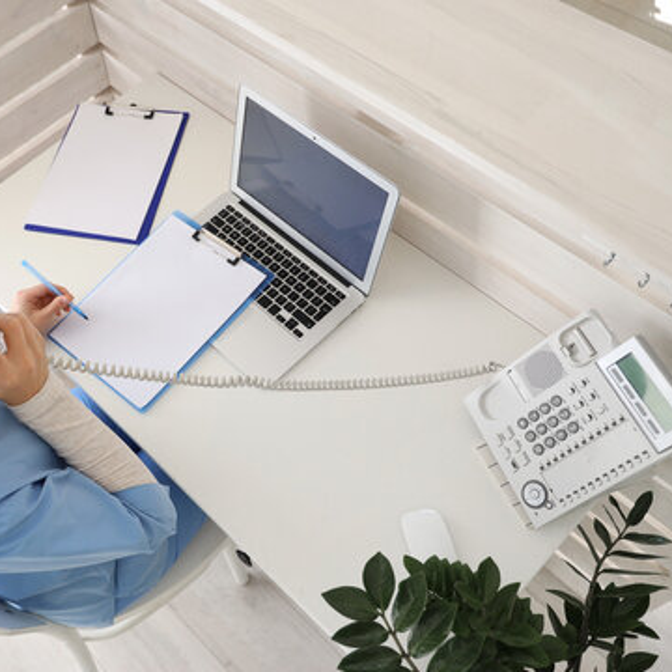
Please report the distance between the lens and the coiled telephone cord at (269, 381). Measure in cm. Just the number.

156.1

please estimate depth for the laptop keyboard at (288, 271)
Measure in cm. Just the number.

164.8

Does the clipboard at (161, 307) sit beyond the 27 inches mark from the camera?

yes

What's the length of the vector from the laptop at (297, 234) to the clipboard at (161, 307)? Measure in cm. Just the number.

25.5

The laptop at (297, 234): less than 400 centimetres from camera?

yes

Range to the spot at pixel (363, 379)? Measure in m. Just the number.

1.557

